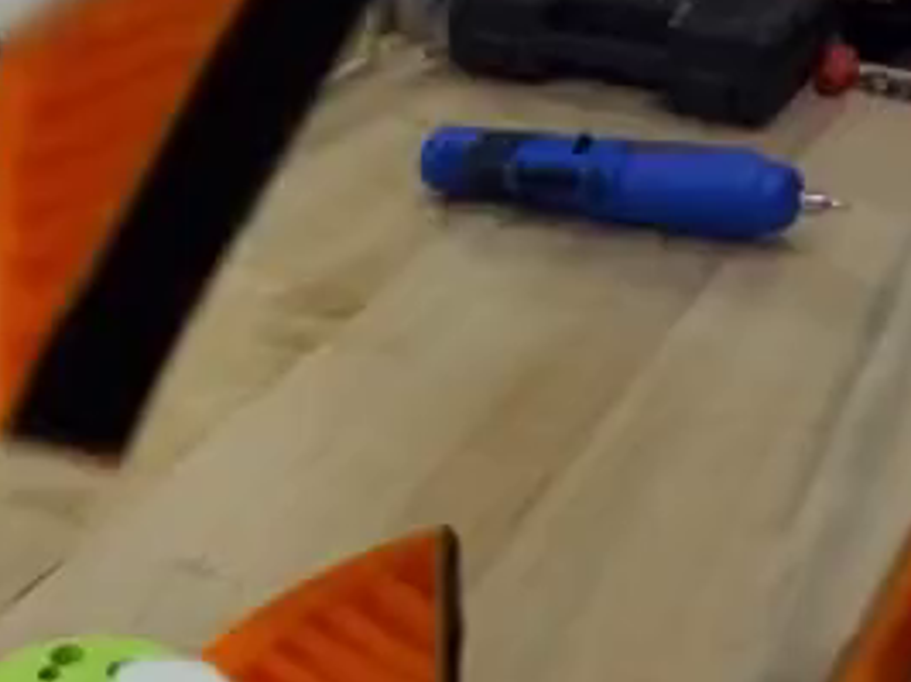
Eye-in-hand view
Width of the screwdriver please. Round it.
around 2 in
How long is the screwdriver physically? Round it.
around 8 in
